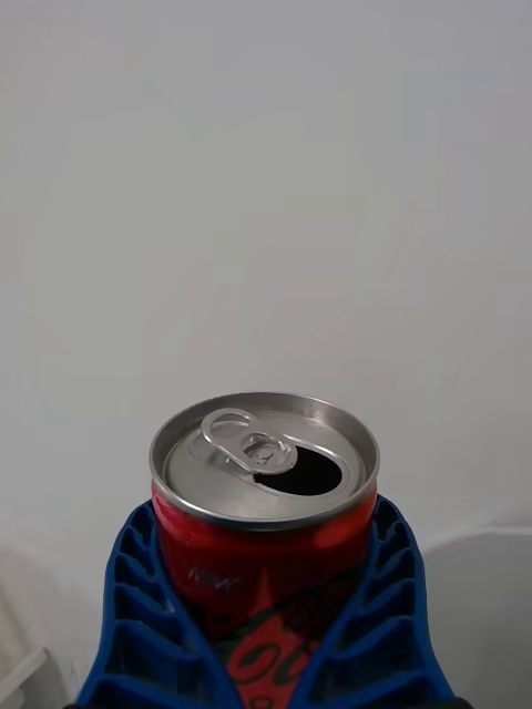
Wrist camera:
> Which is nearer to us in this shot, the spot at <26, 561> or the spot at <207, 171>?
the spot at <207, 171>
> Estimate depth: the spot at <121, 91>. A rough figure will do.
approx. 405 millimeters
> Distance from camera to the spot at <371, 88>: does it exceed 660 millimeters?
no
